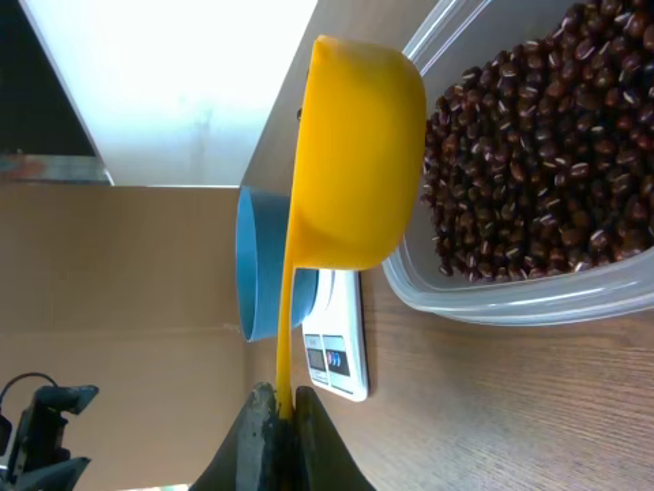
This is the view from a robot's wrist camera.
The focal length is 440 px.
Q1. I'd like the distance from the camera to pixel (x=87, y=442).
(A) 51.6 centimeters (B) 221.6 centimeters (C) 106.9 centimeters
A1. C

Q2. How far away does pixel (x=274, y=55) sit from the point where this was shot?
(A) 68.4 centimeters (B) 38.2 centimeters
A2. A

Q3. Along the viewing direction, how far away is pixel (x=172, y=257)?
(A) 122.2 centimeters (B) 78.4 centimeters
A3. A

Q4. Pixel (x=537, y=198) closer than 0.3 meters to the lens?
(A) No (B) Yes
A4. B

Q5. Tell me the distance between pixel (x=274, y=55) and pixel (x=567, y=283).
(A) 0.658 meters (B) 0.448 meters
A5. A

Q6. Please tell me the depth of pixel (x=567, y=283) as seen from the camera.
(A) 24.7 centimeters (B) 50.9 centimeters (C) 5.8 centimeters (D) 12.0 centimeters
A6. D

